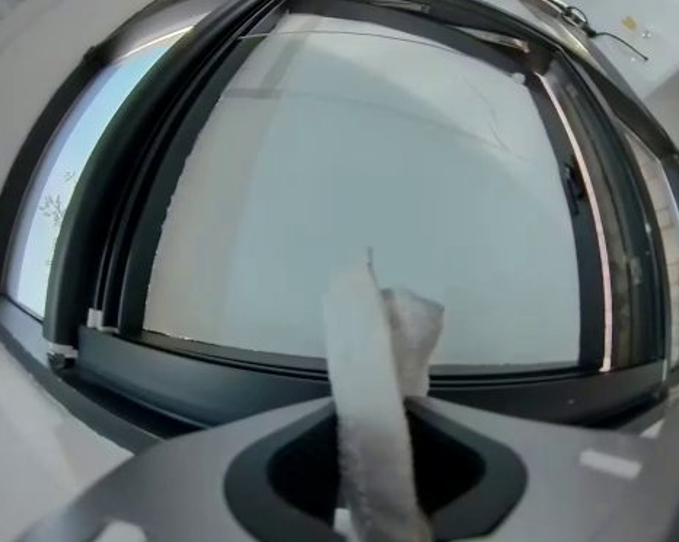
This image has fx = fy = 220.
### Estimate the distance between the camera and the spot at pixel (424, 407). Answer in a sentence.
The camera is separated from the spot at pixel (424, 407) by 80 mm.

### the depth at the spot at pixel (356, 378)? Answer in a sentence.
In camera coordinates, the spot at pixel (356, 378) has a depth of 90 mm.

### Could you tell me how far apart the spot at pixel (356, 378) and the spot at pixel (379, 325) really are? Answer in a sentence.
Measured point to point, the spot at pixel (356, 378) and the spot at pixel (379, 325) are 26 mm apart.

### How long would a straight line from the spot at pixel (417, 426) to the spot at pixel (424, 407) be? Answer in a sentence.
The spot at pixel (417, 426) and the spot at pixel (424, 407) sit about 9 mm from each other.

